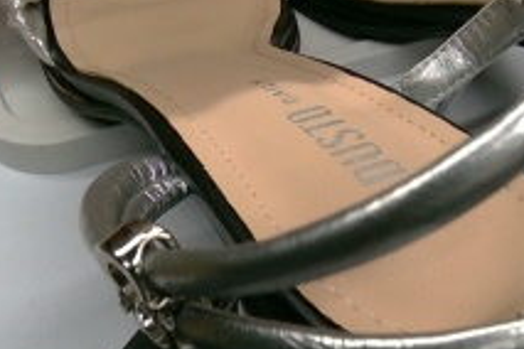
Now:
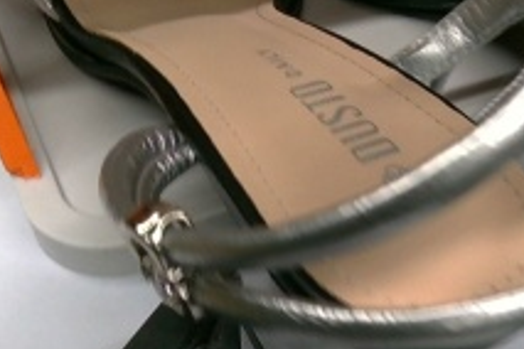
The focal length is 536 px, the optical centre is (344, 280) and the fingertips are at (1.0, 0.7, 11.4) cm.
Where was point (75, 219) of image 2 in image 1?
[16, 124]
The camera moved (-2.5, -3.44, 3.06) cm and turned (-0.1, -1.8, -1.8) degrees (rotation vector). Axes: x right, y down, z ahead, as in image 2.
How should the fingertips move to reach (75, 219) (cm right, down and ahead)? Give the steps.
Match in image 1: (16, 124)
Lens distortion: small
Corrected for the turn = (16, 124) rotated by (0.1, 1.8, 1.8) degrees = (43, 116)
Parallax in y = 116 − 219 = -103 px
Pixels from centre = 116 − 280 = -164 px
Depth = (focal length × move down − pixels from centre × move ahead) / parallax = (536 × (-3.44) − (-164) × 3.06) / (-103) = (-1843.84 − (-501.84)) / (-103) = -1342 / (-103) = 13.0 cm
Right of the camera = (x − centre x) × depth / focal length = (75 − 344) × 13.0 / 536 = -6.5 cm
Down from the camera = (y − centre y) × depth / focal length = (219 − 280) × 13.0 / 536 = -1.5 cm
From the fingertips = (right, down, depth) − fingertips = (-6.5, -1.5, 13.0) − (1.0, 0.7, 11.4) = (-7.5, -2.2, 1.6) cm
Between the fingers? no
